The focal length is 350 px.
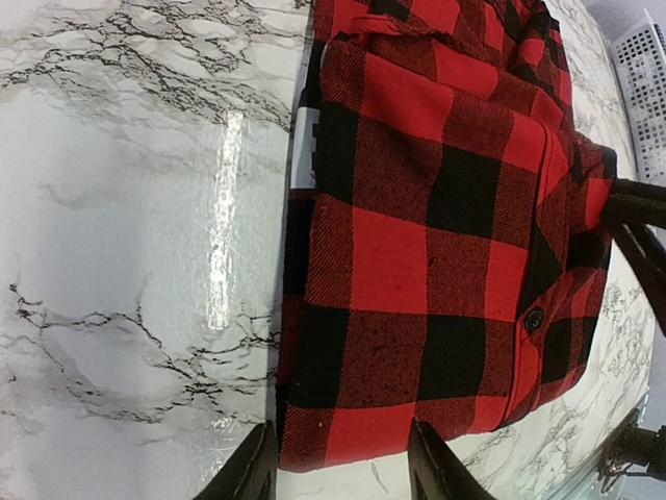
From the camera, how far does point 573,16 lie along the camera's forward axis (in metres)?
0.352

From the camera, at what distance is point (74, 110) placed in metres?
0.101

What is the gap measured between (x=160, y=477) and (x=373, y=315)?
0.370ft

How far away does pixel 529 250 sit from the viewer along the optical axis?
163mm

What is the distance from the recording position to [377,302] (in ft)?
0.441

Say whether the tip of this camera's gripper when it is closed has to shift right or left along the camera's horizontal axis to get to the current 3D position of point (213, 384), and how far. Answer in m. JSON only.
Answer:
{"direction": "left", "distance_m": 0.051}

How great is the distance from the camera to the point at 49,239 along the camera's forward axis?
9.8cm

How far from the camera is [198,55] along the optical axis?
0.125 meters

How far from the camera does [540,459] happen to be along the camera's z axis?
0.826 ft

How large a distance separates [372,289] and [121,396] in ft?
0.350

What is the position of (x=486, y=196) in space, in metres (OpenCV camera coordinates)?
(0.071, -0.029, 0.157)

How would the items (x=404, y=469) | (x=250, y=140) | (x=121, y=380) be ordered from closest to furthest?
(x=121, y=380), (x=250, y=140), (x=404, y=469)

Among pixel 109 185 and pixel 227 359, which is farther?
pixel 227 359

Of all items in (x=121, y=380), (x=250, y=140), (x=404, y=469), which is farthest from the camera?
(x=404, y=469)

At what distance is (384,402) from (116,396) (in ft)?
0.351

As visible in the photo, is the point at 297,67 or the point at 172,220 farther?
the point at 297,67

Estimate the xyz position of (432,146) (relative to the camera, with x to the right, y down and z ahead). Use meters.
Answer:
(0.039, -0.046, 0.138)

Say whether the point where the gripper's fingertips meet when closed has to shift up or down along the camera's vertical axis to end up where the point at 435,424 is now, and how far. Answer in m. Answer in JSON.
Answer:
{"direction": "down", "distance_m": 0.025}

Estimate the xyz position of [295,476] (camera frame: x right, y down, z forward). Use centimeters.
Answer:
(-2.1, 10.2, 14.1)

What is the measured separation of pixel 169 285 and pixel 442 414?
0.131m

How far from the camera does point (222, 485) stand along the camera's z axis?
6.0cm

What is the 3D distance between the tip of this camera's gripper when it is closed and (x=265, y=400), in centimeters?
5.5

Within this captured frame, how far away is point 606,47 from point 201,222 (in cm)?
70.9

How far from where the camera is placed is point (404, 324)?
0.140m

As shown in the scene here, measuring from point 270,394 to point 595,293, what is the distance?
0.844ft

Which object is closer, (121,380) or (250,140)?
(121,380)

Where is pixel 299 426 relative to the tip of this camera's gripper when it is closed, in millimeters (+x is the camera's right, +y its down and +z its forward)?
(-16, 11, 30)
